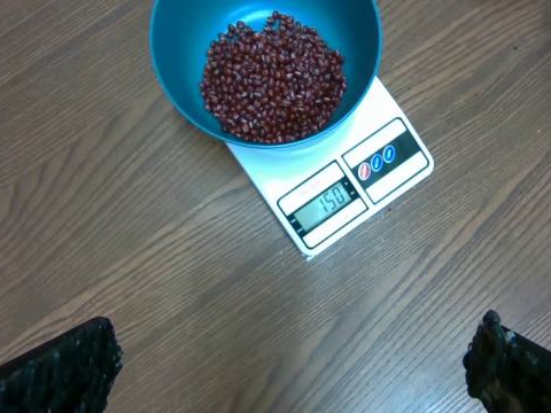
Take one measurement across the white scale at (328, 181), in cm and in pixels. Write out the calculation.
Real size: about 15.3 cm
Edge pixels: (267, 203), (401, 111)
Apparent size = sqrt((401 - 267)^2 + (203 - 111)^2) = 163 px
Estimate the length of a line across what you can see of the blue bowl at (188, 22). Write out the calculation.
Real size: about 15.8 cm
Edge pixels: (157, 74), (375, 74)
Apparent size = 375 - 157 = 218 px
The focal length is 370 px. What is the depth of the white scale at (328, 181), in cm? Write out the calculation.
Distance = focal length * real size / apparent size = 370 * 15.3 / 163 = 34.7 cm
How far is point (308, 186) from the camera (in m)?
0.343
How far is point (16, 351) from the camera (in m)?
0.340
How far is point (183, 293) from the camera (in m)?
0.350
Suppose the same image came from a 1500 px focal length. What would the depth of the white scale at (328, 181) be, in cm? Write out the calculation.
Distance = focal length * real size / apparent size = 1500 * 15.3 / 163 = 140.8 cm
